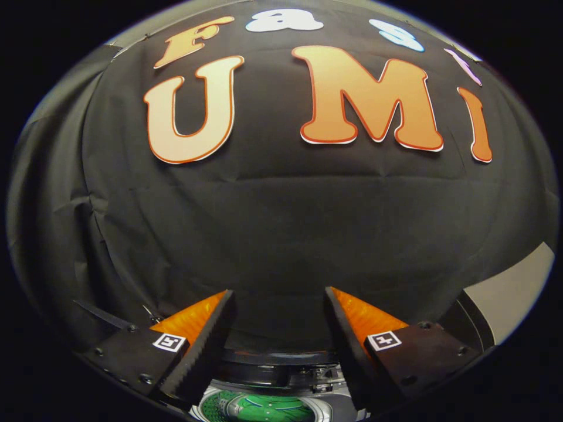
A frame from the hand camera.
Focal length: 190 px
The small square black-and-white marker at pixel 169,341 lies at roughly 58 mm from the camera.
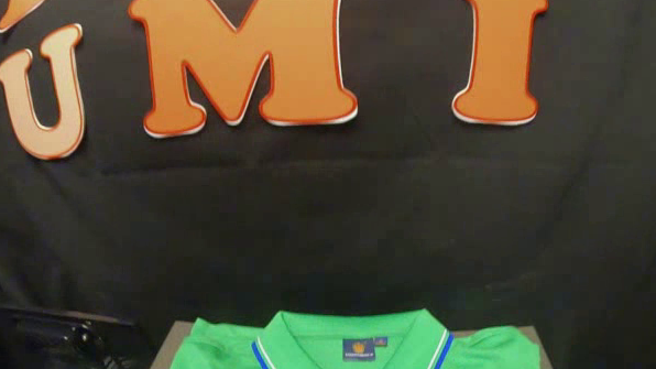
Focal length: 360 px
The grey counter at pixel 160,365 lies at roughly 289 mm from the camera.
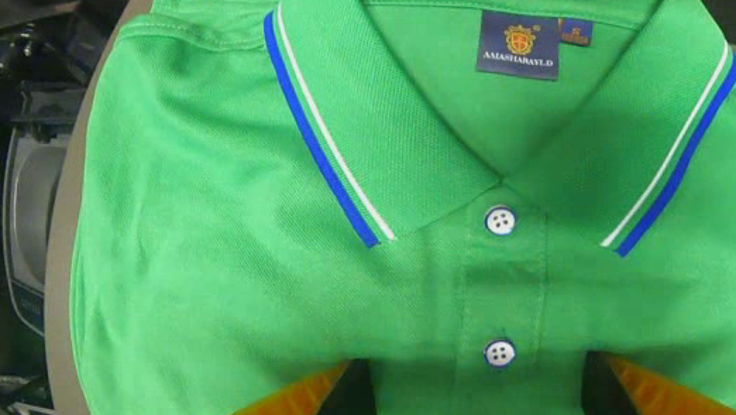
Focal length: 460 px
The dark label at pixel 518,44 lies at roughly 150 mm from the camera.
